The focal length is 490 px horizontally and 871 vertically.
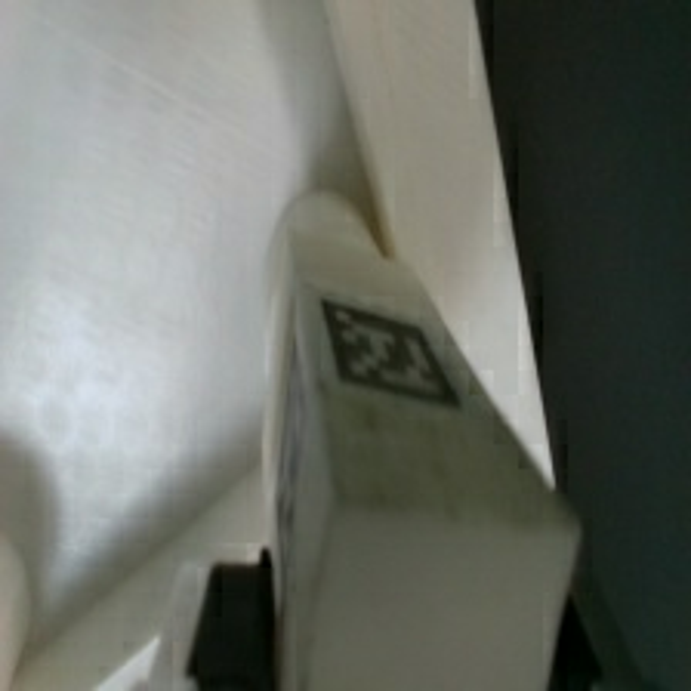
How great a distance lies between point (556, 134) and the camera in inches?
5.57

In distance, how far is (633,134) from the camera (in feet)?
0.479

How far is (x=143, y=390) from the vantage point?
0.136m

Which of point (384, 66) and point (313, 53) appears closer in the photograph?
point (384, 66)

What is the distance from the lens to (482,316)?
12.0 cm

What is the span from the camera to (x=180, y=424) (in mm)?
140

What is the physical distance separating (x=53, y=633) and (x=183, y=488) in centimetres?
4.8

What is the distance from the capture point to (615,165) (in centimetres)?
14.7

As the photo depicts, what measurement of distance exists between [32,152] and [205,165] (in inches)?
1.60

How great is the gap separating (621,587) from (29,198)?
0.206 m

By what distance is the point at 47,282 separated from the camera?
12.6 cm

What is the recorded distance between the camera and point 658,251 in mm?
156

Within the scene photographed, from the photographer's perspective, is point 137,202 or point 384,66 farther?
point 137,202

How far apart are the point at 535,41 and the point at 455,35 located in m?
0.044

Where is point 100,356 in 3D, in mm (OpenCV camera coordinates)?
(-68, 2, 133)

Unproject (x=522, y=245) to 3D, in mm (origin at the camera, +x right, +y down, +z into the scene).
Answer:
(52, -16, 147)

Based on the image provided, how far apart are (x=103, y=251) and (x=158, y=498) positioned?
0.043 m

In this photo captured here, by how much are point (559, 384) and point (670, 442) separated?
0.161 feet

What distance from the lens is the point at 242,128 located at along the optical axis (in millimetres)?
126

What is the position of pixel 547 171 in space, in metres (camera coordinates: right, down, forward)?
(0.058, -0.028, 0.143)
